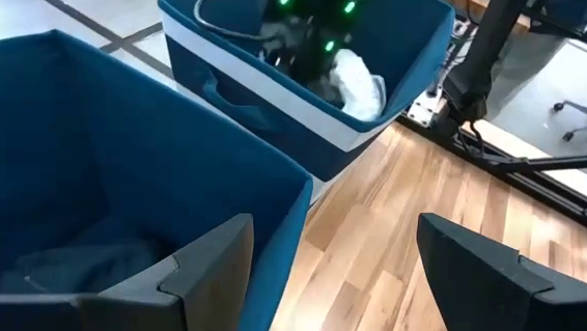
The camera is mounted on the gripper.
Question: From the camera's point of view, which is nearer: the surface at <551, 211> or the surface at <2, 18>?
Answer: surface at <551, 211>

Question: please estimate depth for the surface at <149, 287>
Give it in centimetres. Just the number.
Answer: 6.2

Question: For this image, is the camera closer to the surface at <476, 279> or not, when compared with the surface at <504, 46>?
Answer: Yes.

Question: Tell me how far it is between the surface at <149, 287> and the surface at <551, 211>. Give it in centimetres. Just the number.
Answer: 82.1

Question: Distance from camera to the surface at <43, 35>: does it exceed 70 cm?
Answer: No.

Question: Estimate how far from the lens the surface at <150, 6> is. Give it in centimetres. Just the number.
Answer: 240.1

